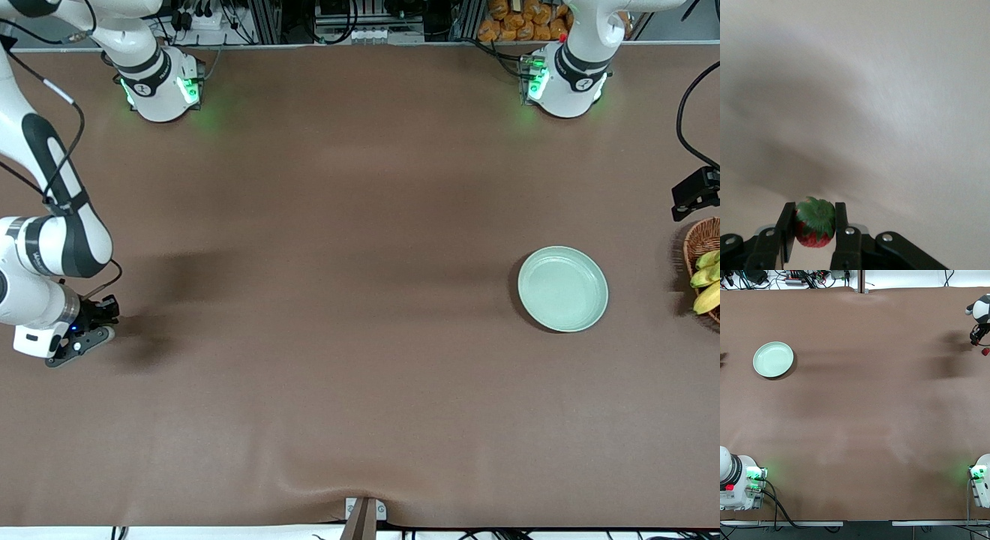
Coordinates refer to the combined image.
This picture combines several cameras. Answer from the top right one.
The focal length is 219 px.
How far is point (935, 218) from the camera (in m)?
0.198
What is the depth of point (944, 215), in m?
0.197
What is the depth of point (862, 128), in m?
0.182
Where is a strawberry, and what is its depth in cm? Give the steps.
Location: (815, 223)
Edges: (815, 198), (815, 247)
Span in the image = 247 − 198 = 49 px
Actual span ≈ 3.1 cm
Depth = focal length × actual span / span in the image = 219 × 3.1 / 49 = 13.9 cm
